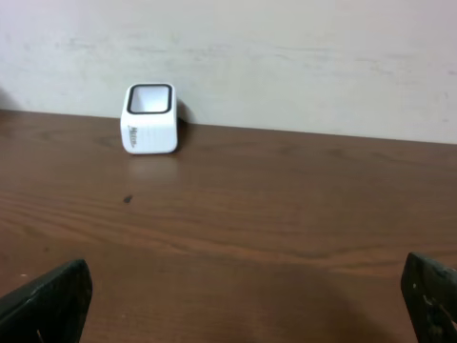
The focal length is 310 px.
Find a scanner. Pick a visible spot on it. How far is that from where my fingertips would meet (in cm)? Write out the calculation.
Where the fingertips would meet: at (240, 283), depth ≈ 9.5 cm
Scanner: at (150, 119), depth ≈ 47.9 cm
Ahead = object depth - fingertip depth = 47.9 - 9.5 = 38.4 cm
Right of the fingertips ≈ -13.9 cm
Down from the fingertips ≈ -11.3 cm
Total distance = √(ahead² + right² + down²) = √(38.4² + (-13.9)² + (-11.3)²) = 42.4 cm
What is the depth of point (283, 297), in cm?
27.9
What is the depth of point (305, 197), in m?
0.41
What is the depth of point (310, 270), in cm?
30.7
